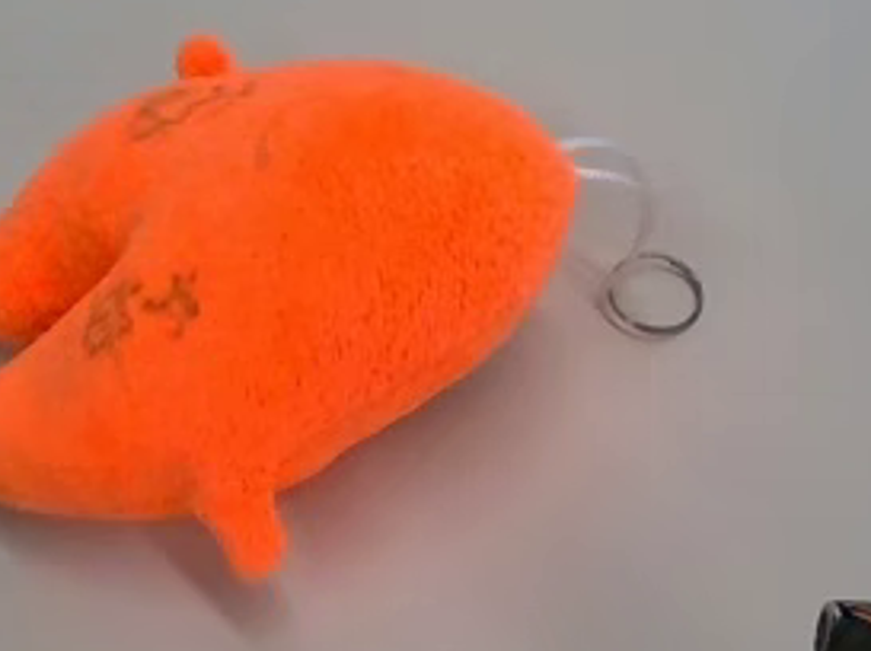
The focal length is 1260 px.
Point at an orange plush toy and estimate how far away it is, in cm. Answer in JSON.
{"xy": [260, 260], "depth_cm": 19.9}
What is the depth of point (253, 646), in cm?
22.9
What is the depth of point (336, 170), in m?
0.199
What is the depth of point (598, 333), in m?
0.242
